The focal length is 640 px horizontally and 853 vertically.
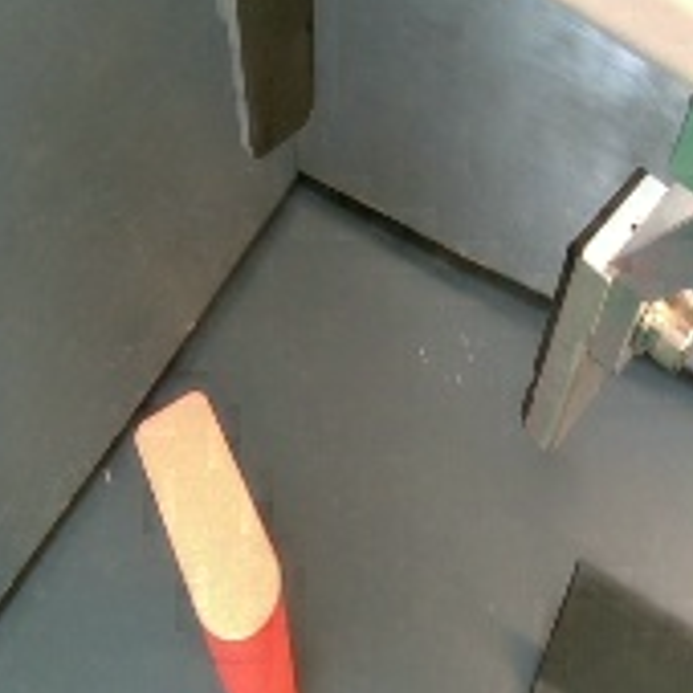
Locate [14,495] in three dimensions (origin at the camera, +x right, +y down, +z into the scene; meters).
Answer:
(-0.142, 0.048, 0.274)

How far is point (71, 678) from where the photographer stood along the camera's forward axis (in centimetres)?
26.0

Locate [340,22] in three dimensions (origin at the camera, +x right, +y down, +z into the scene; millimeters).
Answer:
(-3, -142, 378)

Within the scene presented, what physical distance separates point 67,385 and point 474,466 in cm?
19.3

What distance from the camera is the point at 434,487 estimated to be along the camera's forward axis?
0.994 feet

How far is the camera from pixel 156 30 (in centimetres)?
33.8

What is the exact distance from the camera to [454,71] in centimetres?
35.7

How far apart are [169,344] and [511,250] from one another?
189mm

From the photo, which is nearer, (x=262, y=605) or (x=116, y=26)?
(x=262, y=605)

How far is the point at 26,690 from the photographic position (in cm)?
25.7

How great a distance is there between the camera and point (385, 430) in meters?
0.318

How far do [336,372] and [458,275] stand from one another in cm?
8.7

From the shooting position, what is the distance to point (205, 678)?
0.260 m

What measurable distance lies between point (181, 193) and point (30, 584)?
0.160 meters

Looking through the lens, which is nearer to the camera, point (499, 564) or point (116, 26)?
point (499, 564)

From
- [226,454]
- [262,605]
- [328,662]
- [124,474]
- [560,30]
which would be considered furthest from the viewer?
[560,30]

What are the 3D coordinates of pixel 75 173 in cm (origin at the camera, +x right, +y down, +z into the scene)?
(-12.7, -6.1, 30.3)

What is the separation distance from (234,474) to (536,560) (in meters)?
0.159

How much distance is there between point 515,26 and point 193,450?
9.92 inches

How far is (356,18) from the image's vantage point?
37.5 centimetres

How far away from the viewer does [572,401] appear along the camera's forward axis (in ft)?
0.432

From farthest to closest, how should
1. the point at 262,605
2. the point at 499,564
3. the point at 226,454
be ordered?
the point at 499,564
the point at 226,454
the point at 262,605

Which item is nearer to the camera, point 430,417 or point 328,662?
point 328,662
